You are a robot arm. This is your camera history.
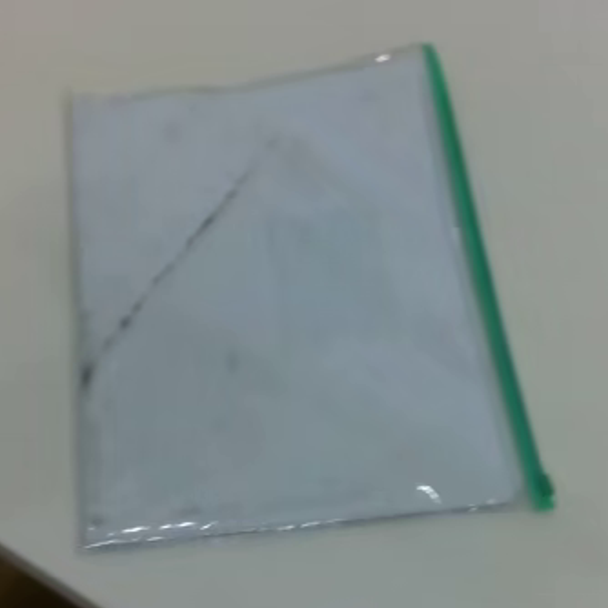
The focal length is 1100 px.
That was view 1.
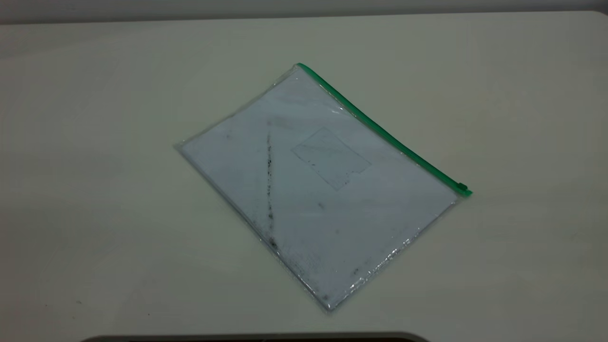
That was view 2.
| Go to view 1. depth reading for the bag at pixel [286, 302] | 24 inches |
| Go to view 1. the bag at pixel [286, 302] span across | 9 inches |
